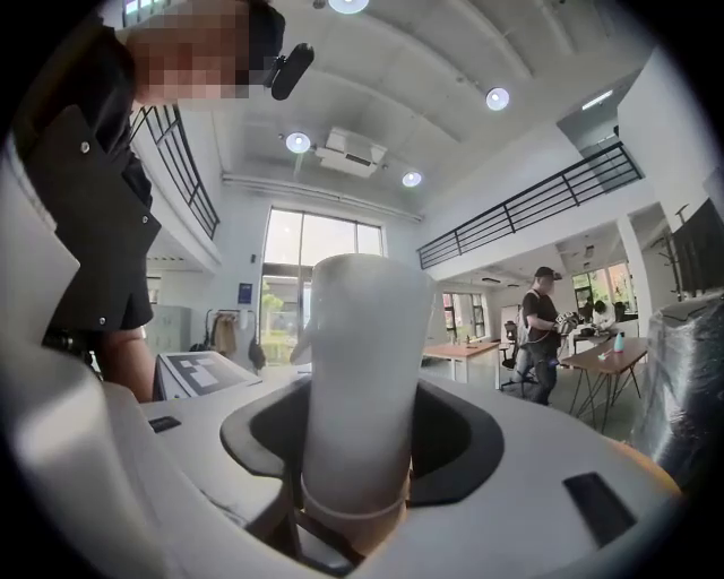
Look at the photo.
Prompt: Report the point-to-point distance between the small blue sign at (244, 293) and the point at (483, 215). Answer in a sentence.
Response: A string stretched from the small blue sign at (244, 293) to the point at (483, 215) would measure 7.77 m.

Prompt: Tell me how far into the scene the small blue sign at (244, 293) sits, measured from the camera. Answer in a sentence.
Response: From the look of it, the small blue sign at (244, 293) is 4.37 m from the camera.

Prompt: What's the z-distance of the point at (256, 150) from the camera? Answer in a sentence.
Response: The point at (256, 150) lies at roughly 4.34 m from the camera.

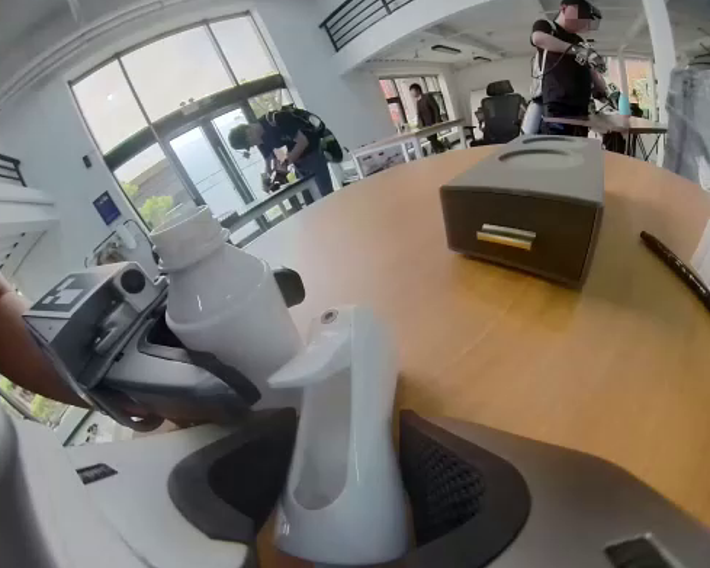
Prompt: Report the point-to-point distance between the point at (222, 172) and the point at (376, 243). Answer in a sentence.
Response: A string stretched from the point at (222, 172) to the point at (376, 243) would measure 5.69 m.

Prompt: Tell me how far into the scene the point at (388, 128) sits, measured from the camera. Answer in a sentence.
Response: From the look of it, the point at (388, 128) is 6.34 m from the camera.

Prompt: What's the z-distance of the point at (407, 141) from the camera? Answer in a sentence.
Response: The point at (407, 141) lies at roughly 2.41 m from the camera.

